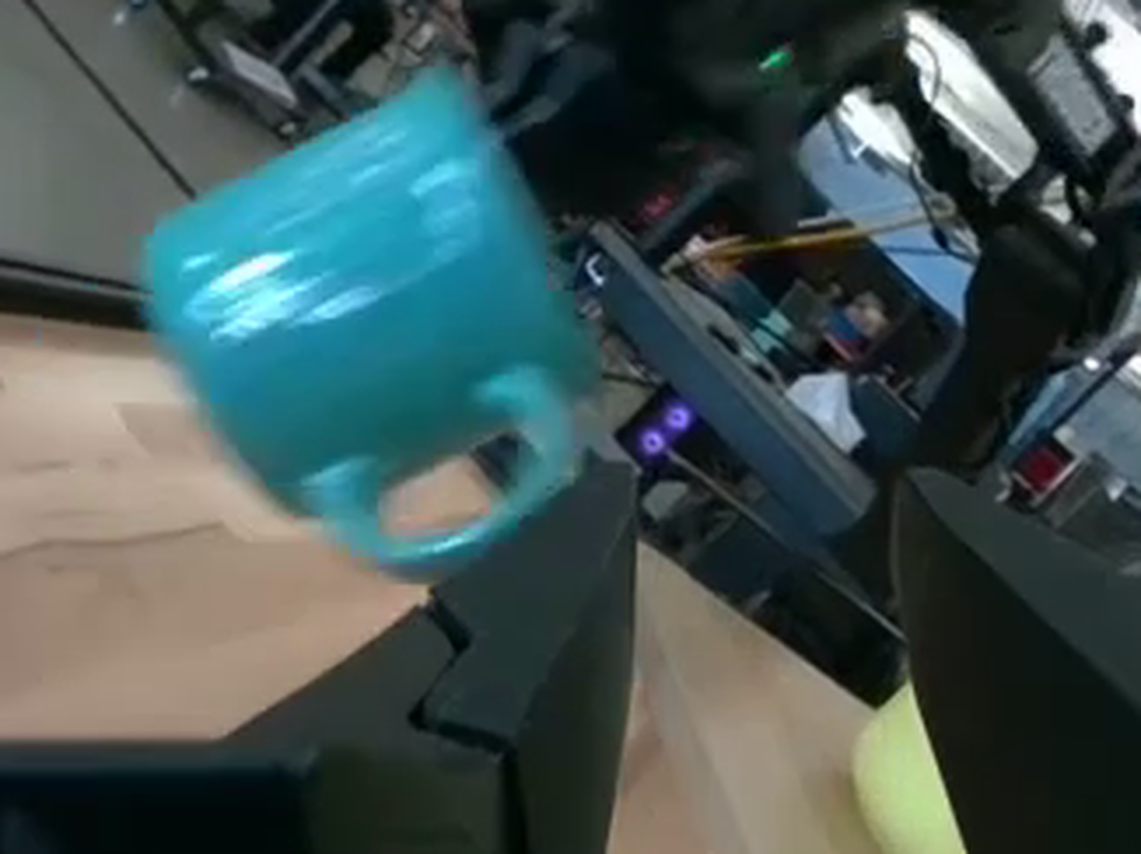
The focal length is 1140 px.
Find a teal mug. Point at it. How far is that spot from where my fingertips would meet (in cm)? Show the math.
Where the fingertips would meet: pixel (773, 516), depth ≈ 11.0 cm
Teal mug: pixel (372, 337), depth ≈ 26.8 cm
Forward = object depth − fingertip depth = 26.8 − 11.0 = 15.8 cm
Right of the fingertips ≈ -8.0 cm
Down from the fingertips ≈ -1.4 cm
Distance = √(forward² + right² + down²) = √(15.8² + (-8.0)² + (-1.4)²) = 17.8 cm
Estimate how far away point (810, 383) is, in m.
1.381
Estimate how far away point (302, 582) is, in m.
0.514
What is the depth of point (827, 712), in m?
0.432
